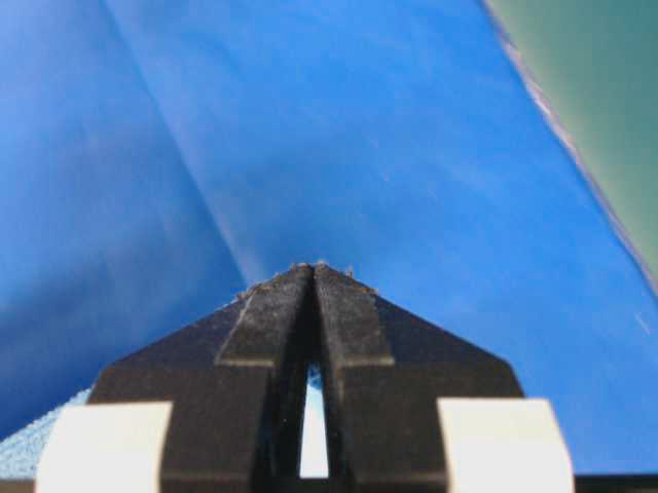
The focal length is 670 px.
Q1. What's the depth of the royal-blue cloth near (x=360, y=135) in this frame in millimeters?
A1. around 300 mm

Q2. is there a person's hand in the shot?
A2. no, no hand in view

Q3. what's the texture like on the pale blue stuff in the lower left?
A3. fuzzy and nubby, like terry cloth

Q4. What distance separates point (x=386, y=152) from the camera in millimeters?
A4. around 299 mm

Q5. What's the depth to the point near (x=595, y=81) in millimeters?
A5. around 317 mm

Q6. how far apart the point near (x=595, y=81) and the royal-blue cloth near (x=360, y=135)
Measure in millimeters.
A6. around 118 mm

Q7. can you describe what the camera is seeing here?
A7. a dark gripper with pale blocks on either side is pointing at a big sheet of bright blue material that fills most of the view. there's a blurry green surface in the top right corner, and a bit of light blue fuzzy fabric shows at the bottom left.

